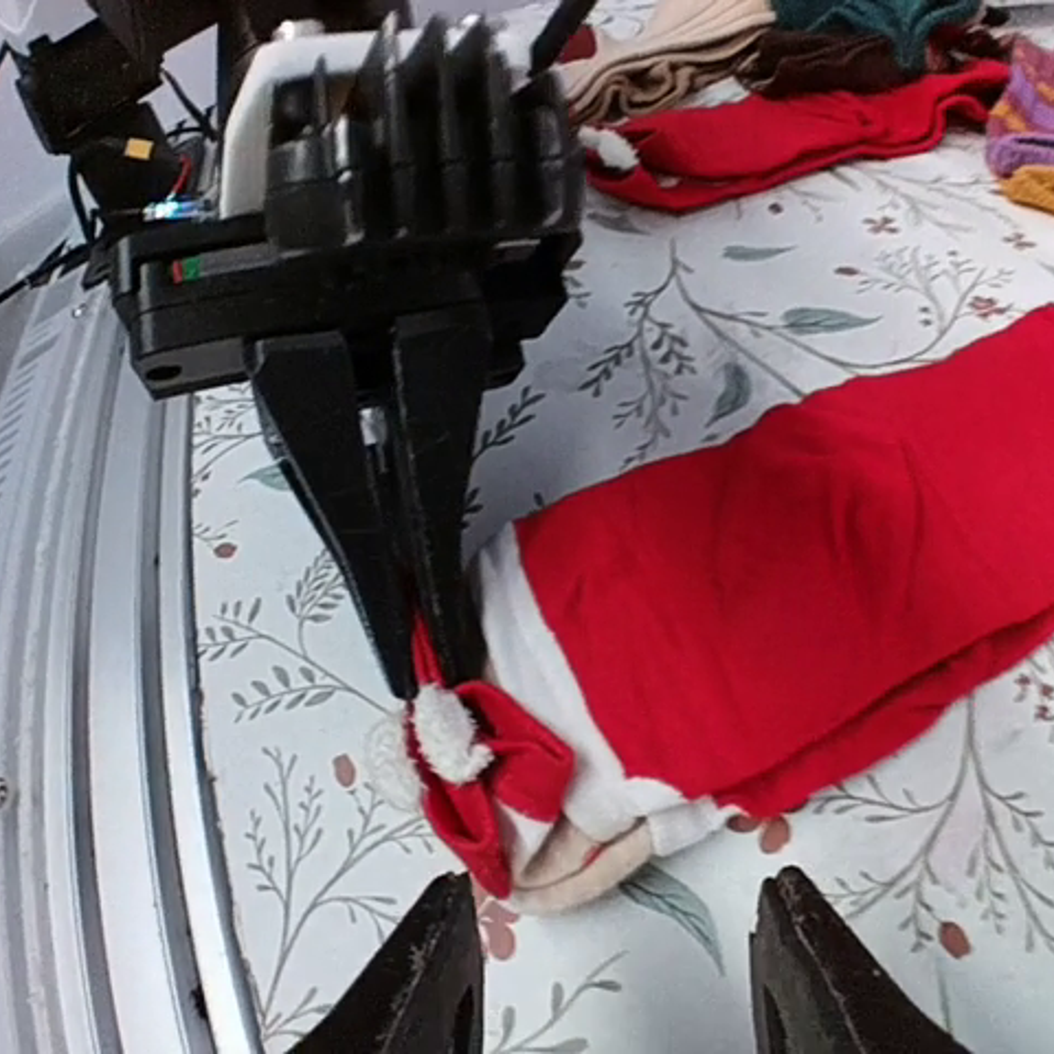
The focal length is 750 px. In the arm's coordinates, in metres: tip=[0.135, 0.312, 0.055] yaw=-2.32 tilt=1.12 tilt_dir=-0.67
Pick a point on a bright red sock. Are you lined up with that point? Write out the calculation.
Bright red sock: at (890, 528)
Spot straight below the gripper: (656, 940)
Gap right in the image ≈ 0.059 m
Gap up in the image ≈ 0.081 m
Image right, in the arm's axes = (cos(yaw), sin(yaw)) = (cos(-2.32), sin(-2.32)) = (-0.681, -0.732)
Image up, in the arm's axes = (-sin(yaw), cos(yaw)) = (0.732, -0.681)
Move = gap right × image right + gap up × image up = 0.059 × (-0.681, -0.732) + 0.081 × (0.732, -0.681) = (0.019, -0.098) m
Goal = tip + move = (0.135, 0.312) + (0.019, -0.098) = (0.154, 0.214) m
Distance to move = √(0.019² + (-0.098)²) = 0.100 m
Lined up (within 0.02 m)? 0.100 ≥ 0.02, so no
